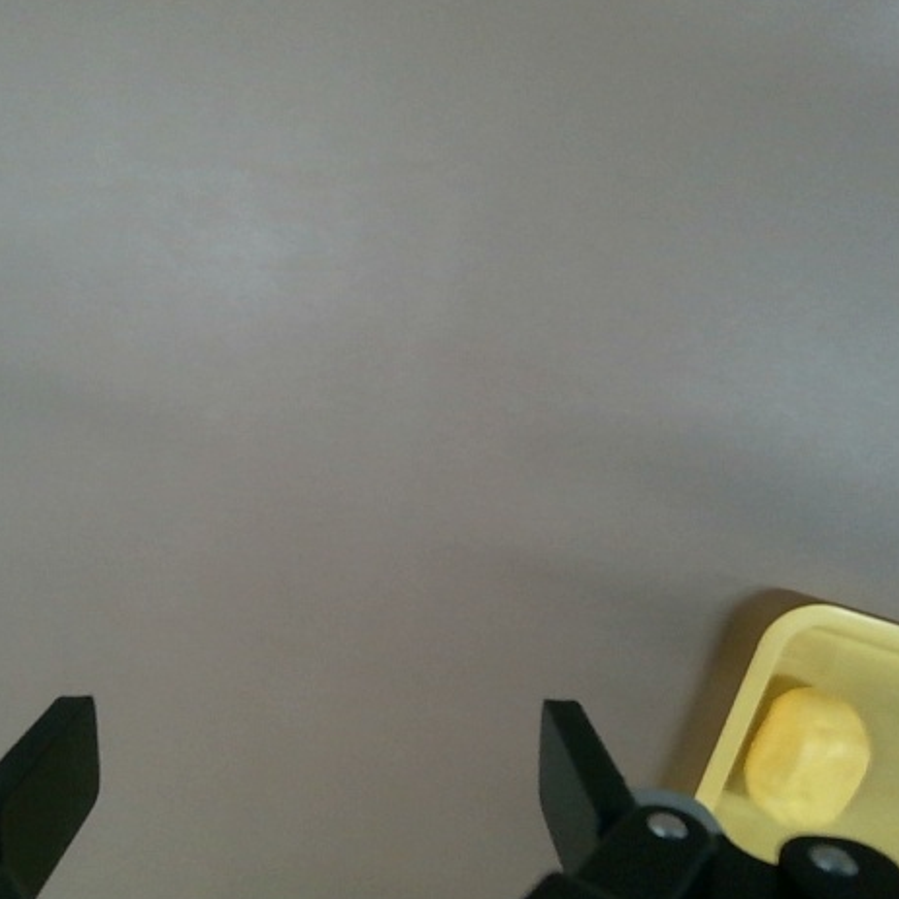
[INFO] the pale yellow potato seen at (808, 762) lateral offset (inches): right by 11.2
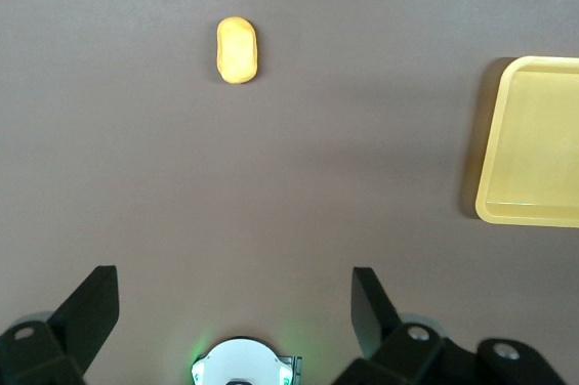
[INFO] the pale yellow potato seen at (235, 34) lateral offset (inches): left by 1.0
